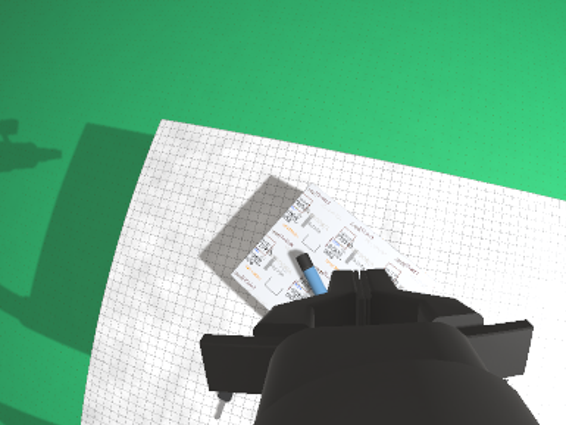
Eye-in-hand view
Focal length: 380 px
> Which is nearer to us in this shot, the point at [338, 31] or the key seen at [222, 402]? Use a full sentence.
For the point at [338, 31] versus the key seen at [222, 402], closer to the camera is the key seen at [222, 402].
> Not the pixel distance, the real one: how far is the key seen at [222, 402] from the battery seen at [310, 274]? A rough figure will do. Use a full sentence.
The distance of the key seen at [222, 402] from the battery seen at [310, 274] is about 0.2 m.
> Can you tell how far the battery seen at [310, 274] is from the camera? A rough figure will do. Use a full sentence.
In camera coordinates, the battery seen at [310, 274] has a depth of 0.4 m.
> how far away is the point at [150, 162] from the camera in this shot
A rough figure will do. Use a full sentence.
The point at [150, 162] lies at roughly 0.6 m from the camera.
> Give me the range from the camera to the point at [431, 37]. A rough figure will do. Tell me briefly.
The point at [431, 37] sits 1.5 m from the camera.
